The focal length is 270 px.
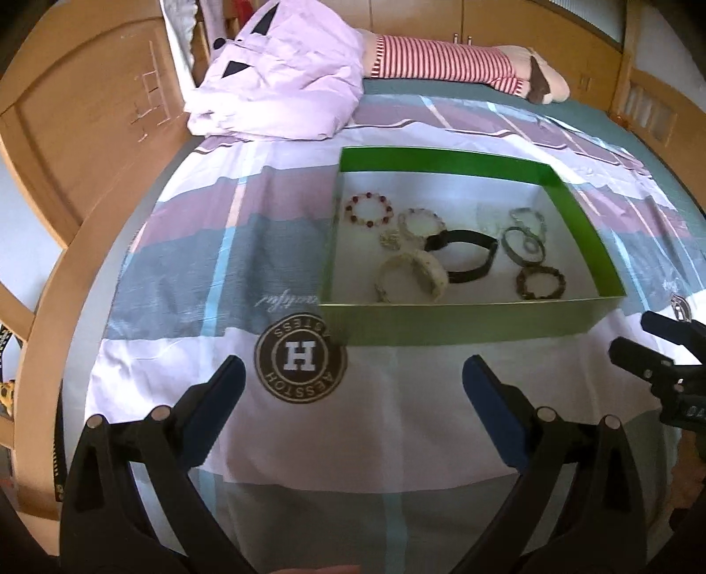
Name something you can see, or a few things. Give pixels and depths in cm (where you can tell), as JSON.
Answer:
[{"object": "red bead bracelet", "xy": [369, 210]}, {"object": "green box", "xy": [446, 330], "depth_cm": 19.8}, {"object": "dark bead bracelet", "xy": [541, 283]}, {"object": "cream bracelet", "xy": [413, 276]}, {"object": "lilac jacket", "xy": [283, 84], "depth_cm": 43.3}, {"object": "black watch", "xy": [463, 256], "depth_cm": 27.7}]

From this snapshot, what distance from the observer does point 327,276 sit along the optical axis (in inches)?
7.70

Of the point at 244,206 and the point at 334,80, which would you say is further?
the point at 334,80

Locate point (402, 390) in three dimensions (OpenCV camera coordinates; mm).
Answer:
(40, 88, 204)

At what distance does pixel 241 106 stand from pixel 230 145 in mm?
129

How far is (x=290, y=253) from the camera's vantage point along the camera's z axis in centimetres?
29.4

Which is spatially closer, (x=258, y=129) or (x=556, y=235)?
(x=556, y=235)

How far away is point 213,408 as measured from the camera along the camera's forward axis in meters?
0.078

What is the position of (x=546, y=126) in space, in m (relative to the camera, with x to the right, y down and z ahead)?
(0.524, -0.418, 0.505)

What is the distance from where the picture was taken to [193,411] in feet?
0.221

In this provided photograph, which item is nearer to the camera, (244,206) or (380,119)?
(244,206)

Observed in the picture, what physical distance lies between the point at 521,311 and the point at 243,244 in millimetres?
294

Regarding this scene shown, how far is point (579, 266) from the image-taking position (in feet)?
0.747

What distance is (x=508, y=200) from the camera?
12.73 inches

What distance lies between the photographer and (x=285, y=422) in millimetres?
193

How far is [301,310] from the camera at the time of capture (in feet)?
0.830

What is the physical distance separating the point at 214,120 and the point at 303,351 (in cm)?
43.5

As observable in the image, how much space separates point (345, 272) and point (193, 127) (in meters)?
0.497
